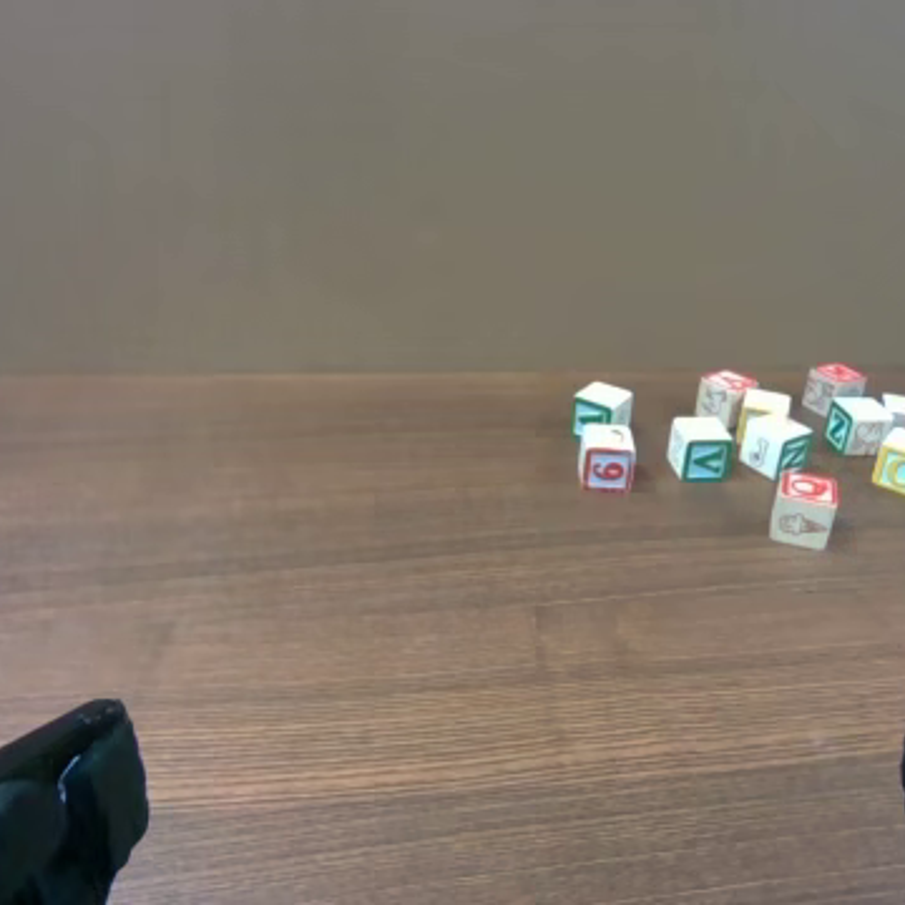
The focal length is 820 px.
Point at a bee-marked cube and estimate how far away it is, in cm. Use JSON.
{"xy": [805, 491], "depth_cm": 44.4}
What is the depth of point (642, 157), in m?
0.577
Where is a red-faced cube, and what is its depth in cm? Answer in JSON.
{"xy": [604, 438], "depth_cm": 48.6}
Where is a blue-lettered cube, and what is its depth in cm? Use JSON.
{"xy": [778, 438], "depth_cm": 50.8}
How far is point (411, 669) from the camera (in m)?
0.351
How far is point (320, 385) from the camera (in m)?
0.591
